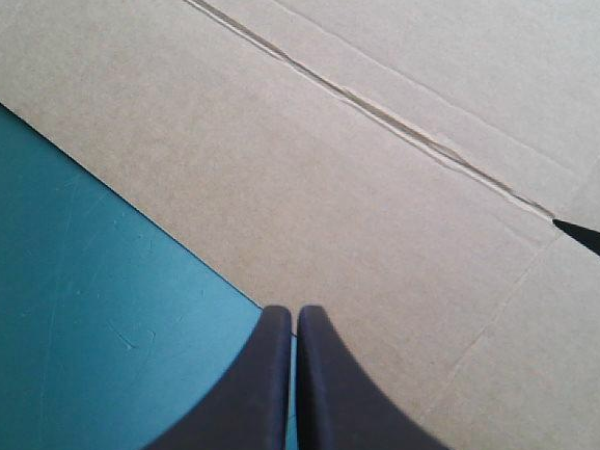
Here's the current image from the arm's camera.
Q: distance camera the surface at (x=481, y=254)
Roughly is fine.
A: 23 cm
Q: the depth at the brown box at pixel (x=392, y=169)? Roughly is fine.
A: 25 cm
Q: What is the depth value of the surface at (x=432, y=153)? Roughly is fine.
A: 25 cm
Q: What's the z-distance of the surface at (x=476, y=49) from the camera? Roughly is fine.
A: 27 cm
